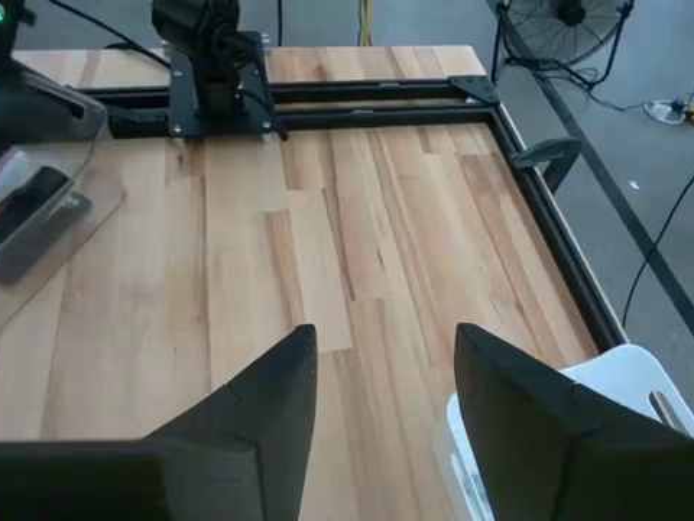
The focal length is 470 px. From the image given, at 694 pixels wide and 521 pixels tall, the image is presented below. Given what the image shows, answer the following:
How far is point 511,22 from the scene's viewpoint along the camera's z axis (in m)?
2.088

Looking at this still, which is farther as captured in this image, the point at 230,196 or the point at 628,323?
the point at 628,323

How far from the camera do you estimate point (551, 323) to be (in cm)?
49.4

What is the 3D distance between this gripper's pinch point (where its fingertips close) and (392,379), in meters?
0.348

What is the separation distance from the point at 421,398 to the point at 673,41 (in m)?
3.048

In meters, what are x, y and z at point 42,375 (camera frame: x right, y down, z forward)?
(-0.269, 0.102, 0.409)

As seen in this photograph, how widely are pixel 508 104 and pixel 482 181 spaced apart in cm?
168.7

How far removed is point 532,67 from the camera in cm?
218.8

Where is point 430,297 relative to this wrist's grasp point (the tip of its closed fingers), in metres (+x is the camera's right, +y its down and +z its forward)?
(0.078, 0.020, 0.388)

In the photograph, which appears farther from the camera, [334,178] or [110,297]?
[334,178]

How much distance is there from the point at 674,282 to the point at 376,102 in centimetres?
150.3

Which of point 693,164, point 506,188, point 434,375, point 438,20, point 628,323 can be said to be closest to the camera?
point 434,375

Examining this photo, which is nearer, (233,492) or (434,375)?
(233,492)

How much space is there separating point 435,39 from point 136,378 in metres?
2.316

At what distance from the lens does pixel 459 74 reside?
2.329 feet

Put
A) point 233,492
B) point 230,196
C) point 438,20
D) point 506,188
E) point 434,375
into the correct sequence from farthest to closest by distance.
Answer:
1. point 438,20
2. point 506,188
3. point 230,196
4. point 434,375
5. point 233,492

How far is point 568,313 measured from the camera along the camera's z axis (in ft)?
1.652

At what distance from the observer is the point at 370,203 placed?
559 millimetres

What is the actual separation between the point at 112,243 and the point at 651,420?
51.7 cm

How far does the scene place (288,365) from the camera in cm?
7.9

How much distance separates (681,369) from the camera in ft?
4.708

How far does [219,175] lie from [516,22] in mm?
2012

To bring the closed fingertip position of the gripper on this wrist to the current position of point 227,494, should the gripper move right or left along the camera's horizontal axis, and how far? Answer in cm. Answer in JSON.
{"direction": "left", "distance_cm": 2.2}

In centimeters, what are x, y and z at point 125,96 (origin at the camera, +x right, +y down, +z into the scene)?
(-28.1, -20.8, 59.3)

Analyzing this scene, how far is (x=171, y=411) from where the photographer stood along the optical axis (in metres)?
0.404

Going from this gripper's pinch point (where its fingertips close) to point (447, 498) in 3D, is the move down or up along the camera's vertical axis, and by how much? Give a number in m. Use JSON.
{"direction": "down", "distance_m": 0.180}

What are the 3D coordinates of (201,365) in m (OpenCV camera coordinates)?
(-0.134, 0.097, 0.430)
